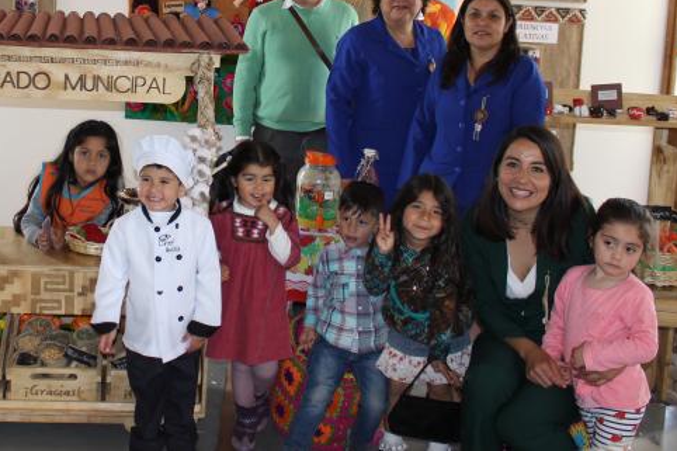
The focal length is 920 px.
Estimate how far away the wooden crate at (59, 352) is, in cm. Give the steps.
Endpoints: (6, 363), (101, 363)
True size: about 31.5 cm
Size in the image = 101 - 6 = 95 px
Distance = focal length * true size / size in the image = 920 * 31.5 / 95 = 305.1 cm
